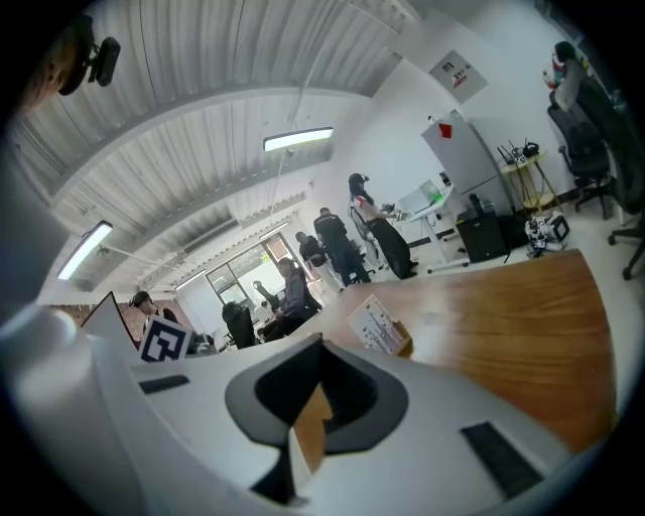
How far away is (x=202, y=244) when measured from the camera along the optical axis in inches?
110.81

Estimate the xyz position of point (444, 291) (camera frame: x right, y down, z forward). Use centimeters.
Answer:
(35.2, 10.1, 36.4)

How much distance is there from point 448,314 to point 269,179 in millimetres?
3217

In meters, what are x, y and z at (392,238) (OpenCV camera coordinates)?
(0.927, -0.244, 1.910)

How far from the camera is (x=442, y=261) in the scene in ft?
4.978

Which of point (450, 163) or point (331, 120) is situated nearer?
point (450, 163)

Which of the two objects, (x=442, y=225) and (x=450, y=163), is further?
(x=442, y=225)

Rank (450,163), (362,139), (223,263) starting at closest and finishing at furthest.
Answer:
(450,163) < (362,139) < (223,263)

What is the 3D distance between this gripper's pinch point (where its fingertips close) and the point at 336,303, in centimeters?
73.5

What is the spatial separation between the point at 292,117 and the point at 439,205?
215.6 cm

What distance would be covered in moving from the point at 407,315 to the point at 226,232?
3647 mm

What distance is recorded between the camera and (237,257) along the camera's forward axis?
412.9 centimetres

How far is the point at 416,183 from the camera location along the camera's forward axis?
219.1 centimetres

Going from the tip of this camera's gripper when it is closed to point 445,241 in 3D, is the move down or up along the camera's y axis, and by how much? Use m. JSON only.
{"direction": "up", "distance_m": 0.309}

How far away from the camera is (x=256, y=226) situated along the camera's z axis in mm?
4160

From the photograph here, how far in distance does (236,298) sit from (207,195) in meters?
2.917

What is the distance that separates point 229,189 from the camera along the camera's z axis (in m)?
2.358

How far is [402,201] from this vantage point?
1.728 metres

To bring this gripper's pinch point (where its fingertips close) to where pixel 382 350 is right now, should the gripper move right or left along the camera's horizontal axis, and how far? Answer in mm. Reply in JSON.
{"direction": "right", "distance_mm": 137}

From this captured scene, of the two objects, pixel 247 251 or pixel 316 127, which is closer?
pixel 316 127

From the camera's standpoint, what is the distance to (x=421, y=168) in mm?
1990

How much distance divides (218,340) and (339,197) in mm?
5314

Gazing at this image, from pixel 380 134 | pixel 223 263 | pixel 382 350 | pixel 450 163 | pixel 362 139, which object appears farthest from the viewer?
pixel 223 263

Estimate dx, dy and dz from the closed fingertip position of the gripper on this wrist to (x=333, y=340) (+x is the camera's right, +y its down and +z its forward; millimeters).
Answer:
(44, 247, 399)

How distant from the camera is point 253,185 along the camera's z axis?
2.565m

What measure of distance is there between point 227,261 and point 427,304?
15.576 feet

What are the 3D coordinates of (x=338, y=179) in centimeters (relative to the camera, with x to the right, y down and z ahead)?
(38.1, -190.1, 351.7)
